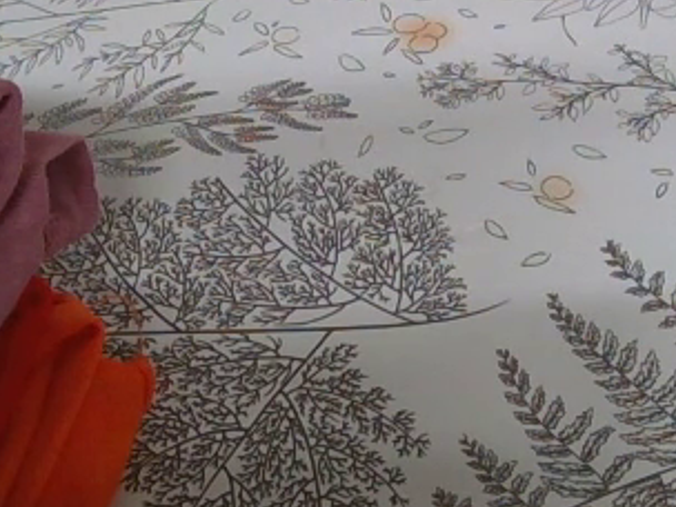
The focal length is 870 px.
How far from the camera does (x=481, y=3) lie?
252mm

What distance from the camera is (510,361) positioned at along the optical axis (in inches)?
7.41

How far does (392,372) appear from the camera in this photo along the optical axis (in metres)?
0.190

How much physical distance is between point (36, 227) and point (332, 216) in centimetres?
7.9

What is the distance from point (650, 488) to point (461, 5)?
14.6 centimetres

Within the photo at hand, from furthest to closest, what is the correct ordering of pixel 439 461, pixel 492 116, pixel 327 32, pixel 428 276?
pixel 327 32 > pixel 492 116 > pixel 428 276 > pixel 439 461

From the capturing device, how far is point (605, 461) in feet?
0.572

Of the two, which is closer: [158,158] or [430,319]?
[430,319]

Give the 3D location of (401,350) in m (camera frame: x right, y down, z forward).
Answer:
(0.014, 0.021, 0.193)

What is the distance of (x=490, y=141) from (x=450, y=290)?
4.6cm

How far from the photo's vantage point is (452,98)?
0.232 meters

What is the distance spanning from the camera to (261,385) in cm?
19.1

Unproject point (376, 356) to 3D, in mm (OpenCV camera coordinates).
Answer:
(8, 22, 192)

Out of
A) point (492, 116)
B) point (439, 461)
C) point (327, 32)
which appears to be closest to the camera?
point (439, 461)

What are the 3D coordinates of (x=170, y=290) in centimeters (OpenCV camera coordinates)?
(-4.0, 0.8, 20.8)

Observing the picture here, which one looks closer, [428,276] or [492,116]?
[428,276]

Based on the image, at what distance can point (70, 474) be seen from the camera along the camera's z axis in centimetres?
16.9

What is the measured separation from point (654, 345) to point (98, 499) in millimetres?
117

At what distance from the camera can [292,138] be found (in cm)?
23.0

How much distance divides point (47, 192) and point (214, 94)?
9.3 centimetres

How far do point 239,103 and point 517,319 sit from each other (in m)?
0.099

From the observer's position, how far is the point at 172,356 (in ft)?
0.649
